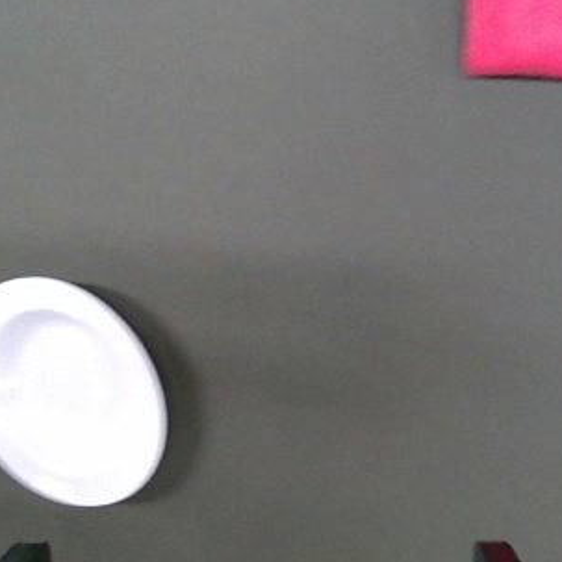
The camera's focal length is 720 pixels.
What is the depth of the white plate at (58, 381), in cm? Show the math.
Real size: about 21.9 cm
Opposite edges: (6, 283), (115, 502)
Apparent size = sqrt((115 - 6)^2 + (502 - 283)^2) = 245 px
Depth = focal length * real size / apparent size = 720 * 21.9 / 245 = 64.4 cm
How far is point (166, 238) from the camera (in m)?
0.588
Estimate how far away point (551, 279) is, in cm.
49.0
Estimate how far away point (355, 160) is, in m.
0.514
